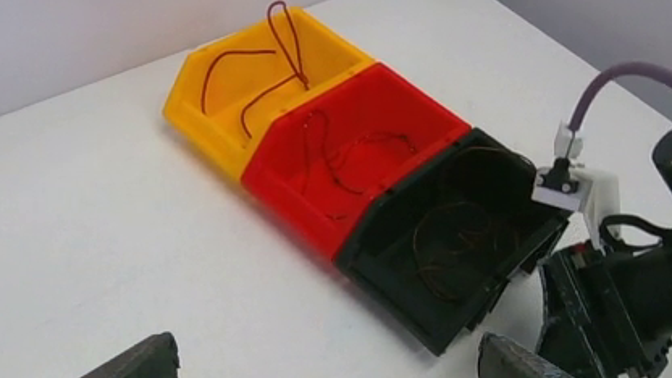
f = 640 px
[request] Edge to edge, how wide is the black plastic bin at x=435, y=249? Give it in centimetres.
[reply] 12.2
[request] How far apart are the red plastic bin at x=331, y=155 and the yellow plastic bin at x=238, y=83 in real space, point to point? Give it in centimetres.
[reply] 12.8
